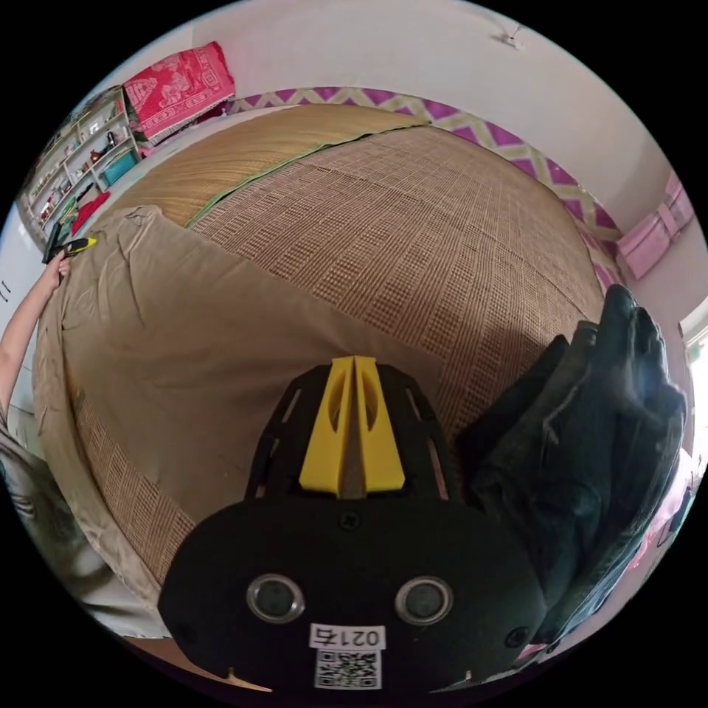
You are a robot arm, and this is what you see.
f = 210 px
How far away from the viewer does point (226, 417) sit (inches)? 9.2
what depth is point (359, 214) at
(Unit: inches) 14.5
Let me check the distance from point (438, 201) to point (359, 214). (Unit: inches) 9.4
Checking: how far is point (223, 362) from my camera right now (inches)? 9.9
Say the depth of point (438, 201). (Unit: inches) 16.6
